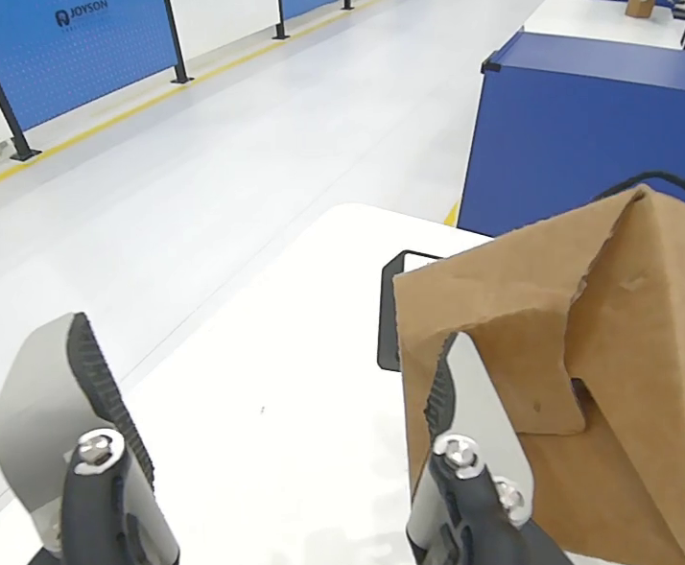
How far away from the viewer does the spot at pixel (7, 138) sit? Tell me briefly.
Approximately 2.64 metres.
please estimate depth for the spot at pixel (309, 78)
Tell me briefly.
3.61 metres from the camera.
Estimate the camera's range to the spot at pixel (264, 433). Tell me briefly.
Roughly 0.46 metres from the viewpoint.
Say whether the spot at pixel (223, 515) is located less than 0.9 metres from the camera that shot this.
Yes.
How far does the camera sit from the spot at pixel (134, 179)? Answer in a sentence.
That's 2.45 metres.
